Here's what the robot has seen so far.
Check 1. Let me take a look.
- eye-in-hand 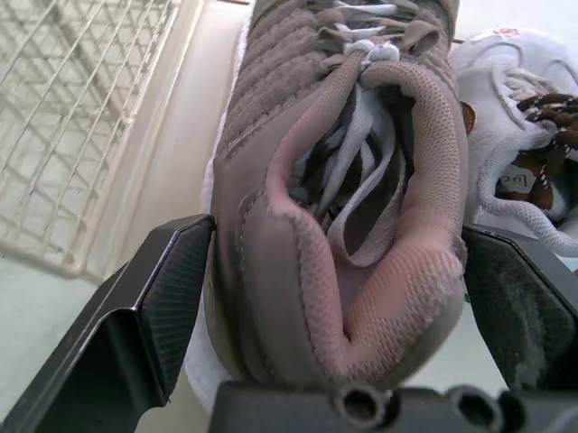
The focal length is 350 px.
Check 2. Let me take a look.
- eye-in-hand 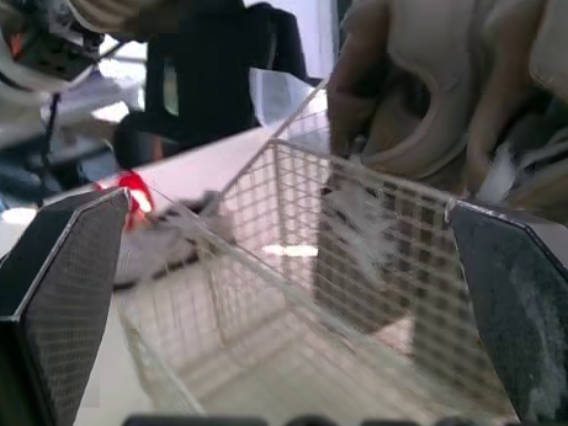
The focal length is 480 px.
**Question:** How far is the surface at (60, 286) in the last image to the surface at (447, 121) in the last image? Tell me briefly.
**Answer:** Estimated: 19.1 cm.

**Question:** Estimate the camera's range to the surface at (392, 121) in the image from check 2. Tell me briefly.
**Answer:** About 25.1 cm.

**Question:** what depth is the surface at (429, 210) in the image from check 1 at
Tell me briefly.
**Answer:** The depth is 7.4 cm.

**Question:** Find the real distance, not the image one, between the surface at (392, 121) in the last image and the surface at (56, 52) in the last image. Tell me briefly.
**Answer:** Close to 18.1 cm.

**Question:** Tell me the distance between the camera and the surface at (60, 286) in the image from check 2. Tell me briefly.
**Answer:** Somewhere near 6.7 cm.

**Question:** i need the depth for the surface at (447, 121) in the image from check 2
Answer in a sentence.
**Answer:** The surface at (447, 121) in the image from check 2 sits about 21.7 cm away.

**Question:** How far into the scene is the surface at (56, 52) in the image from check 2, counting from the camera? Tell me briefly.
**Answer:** 24.4 cm from the camera.

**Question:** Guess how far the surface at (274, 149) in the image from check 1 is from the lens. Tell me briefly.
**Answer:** Roughly 8.4 cm from the viewpoint.

